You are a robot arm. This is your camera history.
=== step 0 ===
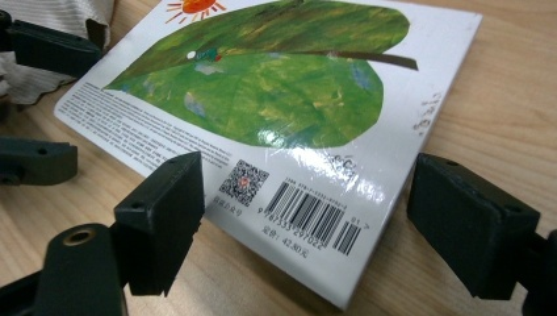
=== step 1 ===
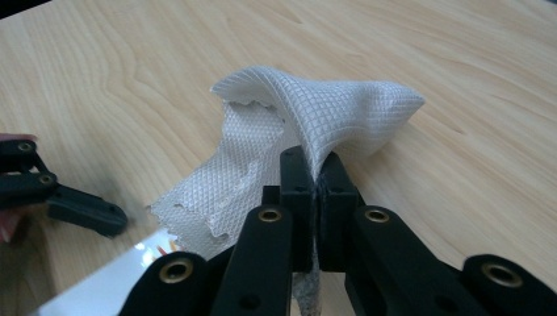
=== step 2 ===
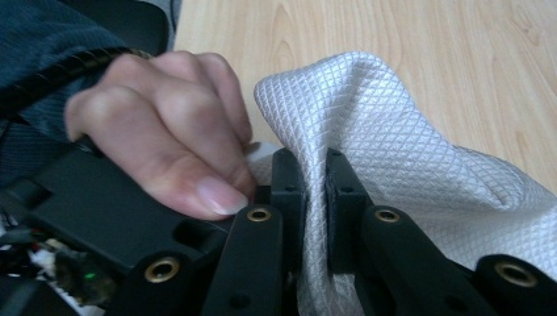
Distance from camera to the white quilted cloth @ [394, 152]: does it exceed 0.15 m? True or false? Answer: false
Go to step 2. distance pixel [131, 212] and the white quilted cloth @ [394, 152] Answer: About 0.100 m apart.
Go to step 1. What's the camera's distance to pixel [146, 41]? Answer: Roughly 0.281 m.
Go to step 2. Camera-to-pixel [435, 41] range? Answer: 0.315 m.
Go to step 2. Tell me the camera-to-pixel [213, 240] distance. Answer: Approximately 0.092 m.
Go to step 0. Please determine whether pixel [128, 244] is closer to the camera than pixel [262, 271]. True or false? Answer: true
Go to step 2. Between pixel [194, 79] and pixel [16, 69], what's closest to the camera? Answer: Pixel [194, 79] is closer to the camera.
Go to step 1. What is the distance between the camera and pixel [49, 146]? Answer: Estimated at 0.218 m.
